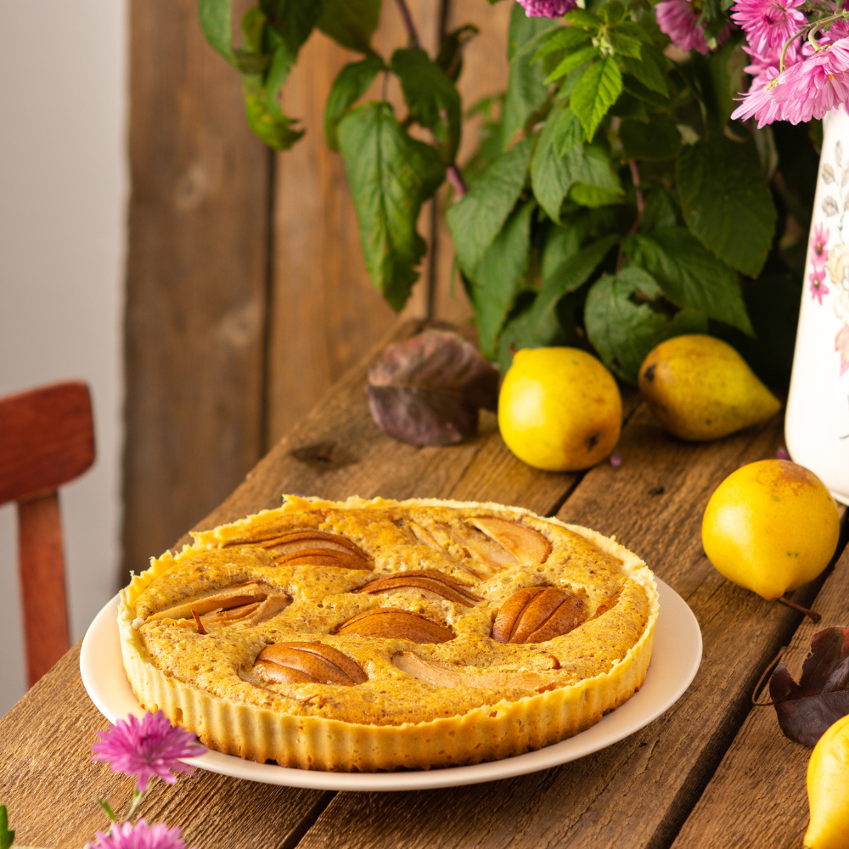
[request] Tell me how long the caramelized pear slice @ (469, 678) is, end to end.
[reply] approximately 0.074 meters
[request] What distance is there between the pear tart @ (390, 632) and the ripe pear @ (704, 388)?
[reply] approximately 0.345 meters
[request] Which lies at a shorter distance from the camera: the tart crust or the ripe pear @ (704, 388)?
[reply] the tart crust
[request] The tart crust, length end to end?
[reply] approximately 0.223 meters
